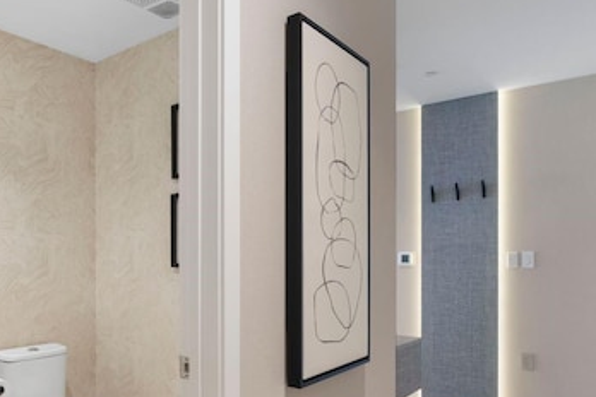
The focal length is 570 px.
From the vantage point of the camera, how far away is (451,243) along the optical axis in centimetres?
471

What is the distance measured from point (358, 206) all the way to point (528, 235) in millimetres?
2761

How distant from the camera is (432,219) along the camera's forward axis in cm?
481

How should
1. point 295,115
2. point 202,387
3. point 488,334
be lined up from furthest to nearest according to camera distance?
1. point 488,334
2. point 295,115
3. point 202,387

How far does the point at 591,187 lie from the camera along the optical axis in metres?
4.21

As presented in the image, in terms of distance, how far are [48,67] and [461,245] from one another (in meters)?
3.23

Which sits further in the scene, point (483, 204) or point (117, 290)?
point (483, 204)

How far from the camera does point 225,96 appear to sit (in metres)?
1.50

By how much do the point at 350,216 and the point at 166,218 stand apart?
136cm

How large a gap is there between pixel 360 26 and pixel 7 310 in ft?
7.26

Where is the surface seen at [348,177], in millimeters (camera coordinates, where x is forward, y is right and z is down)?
(1986, 160, -66)

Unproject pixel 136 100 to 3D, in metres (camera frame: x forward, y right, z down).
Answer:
(3.23, -0.92, -0.56)

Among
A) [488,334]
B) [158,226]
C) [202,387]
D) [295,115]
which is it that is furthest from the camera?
[488,334]

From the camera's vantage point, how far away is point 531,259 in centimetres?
437

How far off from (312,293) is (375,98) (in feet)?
2.97

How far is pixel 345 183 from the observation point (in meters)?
1.96

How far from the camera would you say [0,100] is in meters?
2.89

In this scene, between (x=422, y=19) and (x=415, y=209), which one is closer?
(x=422, y=19)

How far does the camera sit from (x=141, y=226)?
3137mm

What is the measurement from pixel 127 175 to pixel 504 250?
2.85 meters

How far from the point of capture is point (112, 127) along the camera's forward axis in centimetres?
333

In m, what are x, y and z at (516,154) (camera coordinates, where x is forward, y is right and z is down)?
(4.52, 1.56, -0.29)

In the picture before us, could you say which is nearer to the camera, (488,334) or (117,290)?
(117,290)
